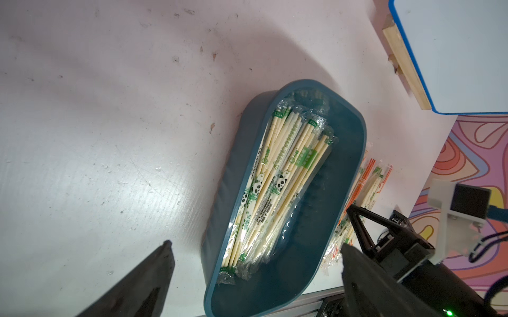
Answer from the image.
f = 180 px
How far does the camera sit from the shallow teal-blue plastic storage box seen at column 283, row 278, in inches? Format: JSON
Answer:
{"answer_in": 10.1}
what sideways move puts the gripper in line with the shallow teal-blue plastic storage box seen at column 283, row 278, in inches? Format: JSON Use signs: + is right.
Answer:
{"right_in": 1.6}
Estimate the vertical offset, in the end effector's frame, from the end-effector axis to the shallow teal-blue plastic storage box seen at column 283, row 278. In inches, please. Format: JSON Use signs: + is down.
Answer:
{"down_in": 6.9}
